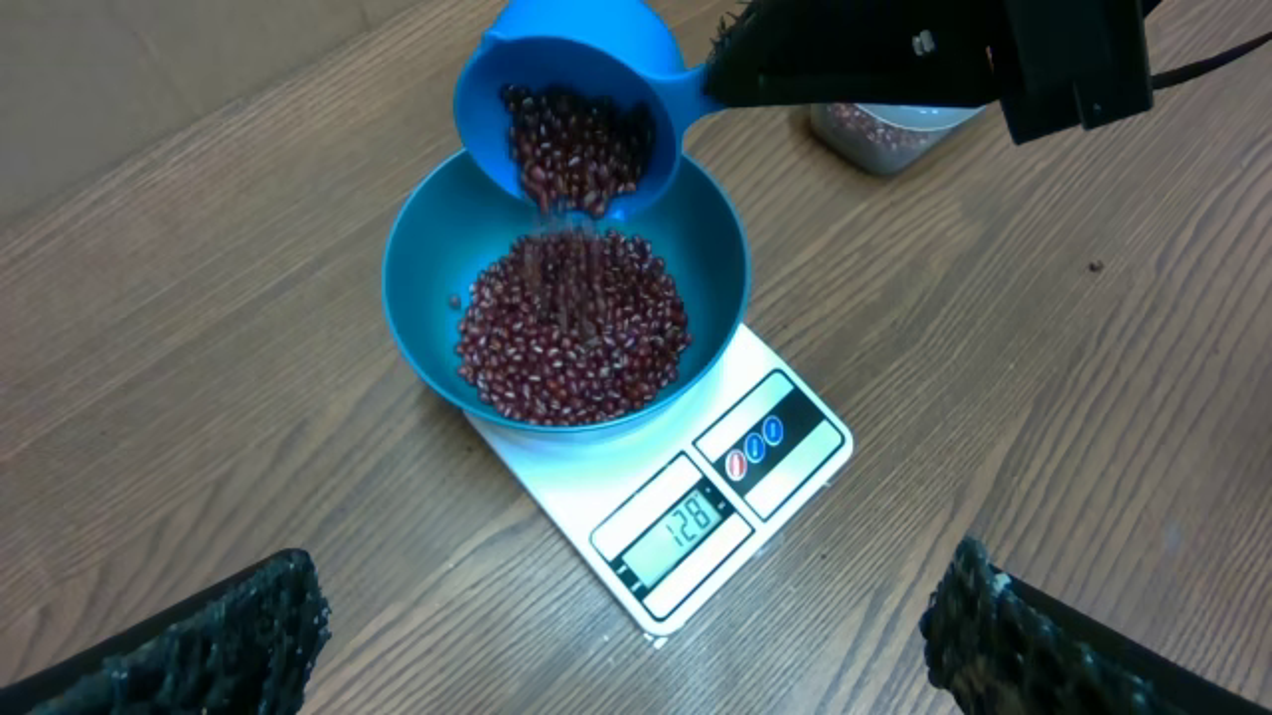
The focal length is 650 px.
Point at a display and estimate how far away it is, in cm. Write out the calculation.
Location: (650, 557)
Opposite edges: (635, 572), (708, 502)
Size in pixels = sqrt((708 - 635)^2 + (572 - 502)^2) = 101 px
True size ≈ 5.1 cm
Depth = focal length * true size / size in pixels = 650 * 5.1 / 101 = 32.8 cm
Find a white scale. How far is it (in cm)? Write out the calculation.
Location: (668, 493)
Opposite edges: (565, 533), (774, 352)
Size in pixels = sqrt((774 - 565)^2 + (533 - 352)^2) = 276 px
True size ≈ 15.1 cm
Depth = focal length * true size / size in pixels = 650 * 15.1 / 276 = 35.6 cm
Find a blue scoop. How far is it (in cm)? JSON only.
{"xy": [593, 46], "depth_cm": 20.3}
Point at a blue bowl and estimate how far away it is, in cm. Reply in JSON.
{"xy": [462, 225], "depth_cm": 34.1}
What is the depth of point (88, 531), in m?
0.336
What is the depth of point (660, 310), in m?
0.346
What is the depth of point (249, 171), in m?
0.444
